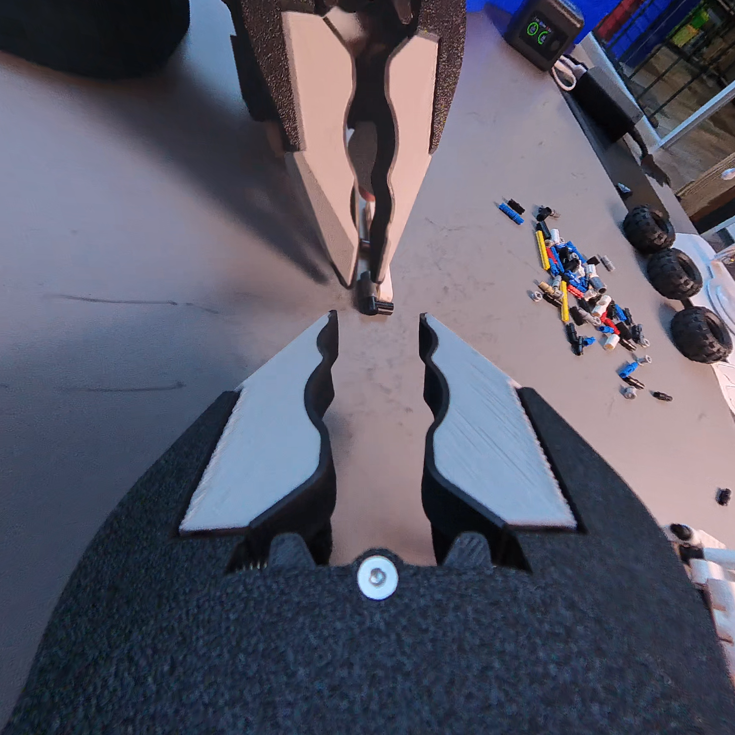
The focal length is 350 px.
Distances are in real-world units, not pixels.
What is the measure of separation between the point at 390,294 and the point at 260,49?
0.11 m

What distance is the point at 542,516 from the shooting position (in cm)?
6.4

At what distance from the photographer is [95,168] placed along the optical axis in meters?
0.16

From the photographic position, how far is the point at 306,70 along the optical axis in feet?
0.40

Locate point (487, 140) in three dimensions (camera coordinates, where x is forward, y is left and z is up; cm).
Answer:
(31.6, -11.4, 21.3)

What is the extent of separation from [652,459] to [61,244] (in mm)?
360

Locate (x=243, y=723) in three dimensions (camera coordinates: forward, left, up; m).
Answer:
(0.042, 0.014, -0.040)

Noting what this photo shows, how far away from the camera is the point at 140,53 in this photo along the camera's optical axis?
180 millimetres

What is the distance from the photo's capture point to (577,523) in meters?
0.06

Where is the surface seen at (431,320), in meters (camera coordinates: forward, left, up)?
(0.127, -0.024, 0.017)

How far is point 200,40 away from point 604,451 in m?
0.37

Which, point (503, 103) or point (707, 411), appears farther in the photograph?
point (503, 103)

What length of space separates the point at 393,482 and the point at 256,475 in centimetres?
10.1

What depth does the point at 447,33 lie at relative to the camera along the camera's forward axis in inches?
5.44

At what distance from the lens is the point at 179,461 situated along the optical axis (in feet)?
0.25

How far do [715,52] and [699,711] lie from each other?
5.67 meters

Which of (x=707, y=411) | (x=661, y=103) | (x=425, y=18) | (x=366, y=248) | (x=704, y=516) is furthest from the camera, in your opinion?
(x=661, y=103)

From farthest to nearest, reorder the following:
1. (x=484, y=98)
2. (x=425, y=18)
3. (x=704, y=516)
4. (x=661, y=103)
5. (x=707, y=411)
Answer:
(x=661, y=103)
(x=484, y=98)
(x=707, y=411)
(x=704, y=516)
(x=425, y=18)

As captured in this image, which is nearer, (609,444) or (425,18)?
(425,18)

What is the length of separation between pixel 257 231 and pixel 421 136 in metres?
0.09

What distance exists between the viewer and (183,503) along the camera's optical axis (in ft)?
0.23

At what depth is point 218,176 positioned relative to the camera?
183 mm

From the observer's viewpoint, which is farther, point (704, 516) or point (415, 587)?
point (704, 516)
